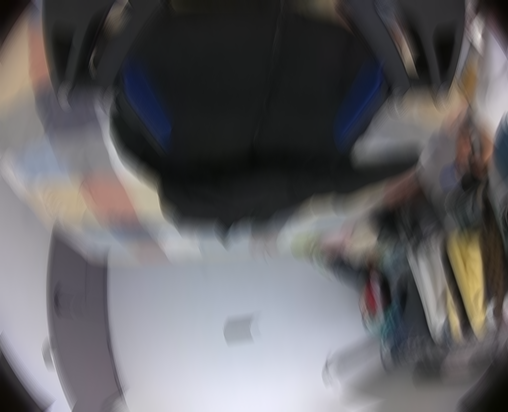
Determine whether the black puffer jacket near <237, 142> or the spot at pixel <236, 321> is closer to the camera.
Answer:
black puffer jacket near <237, 142>
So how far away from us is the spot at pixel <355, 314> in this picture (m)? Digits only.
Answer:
1.76
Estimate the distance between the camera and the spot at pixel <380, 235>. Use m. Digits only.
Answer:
1.71
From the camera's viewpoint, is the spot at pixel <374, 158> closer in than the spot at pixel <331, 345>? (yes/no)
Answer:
yes
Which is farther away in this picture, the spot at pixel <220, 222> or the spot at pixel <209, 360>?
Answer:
spot at pixel <209, 360>
